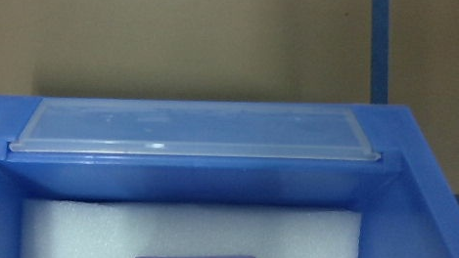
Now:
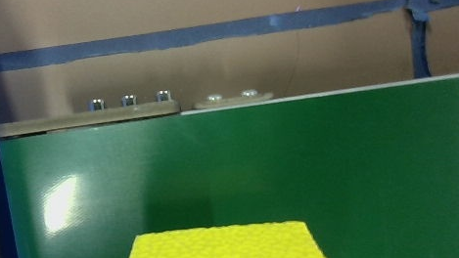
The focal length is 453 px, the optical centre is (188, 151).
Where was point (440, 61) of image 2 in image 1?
out of view
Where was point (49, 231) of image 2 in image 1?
out of view
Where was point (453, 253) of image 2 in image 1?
out of view
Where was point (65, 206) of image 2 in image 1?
out of view
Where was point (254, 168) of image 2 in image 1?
out of view
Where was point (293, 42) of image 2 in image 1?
out of view
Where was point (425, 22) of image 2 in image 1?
out of view
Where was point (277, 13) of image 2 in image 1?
out of view
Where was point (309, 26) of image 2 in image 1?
out of view
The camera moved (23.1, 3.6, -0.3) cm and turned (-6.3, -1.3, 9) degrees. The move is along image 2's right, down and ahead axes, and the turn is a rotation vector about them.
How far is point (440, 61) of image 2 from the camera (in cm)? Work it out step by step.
In image 1: out of view, so can't triangulate
Depth by eye ~ 24.5 cm
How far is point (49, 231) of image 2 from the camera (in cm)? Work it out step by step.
In image 1: out of view, so can't triangulate
Depth by eye ~ 18.8 cm
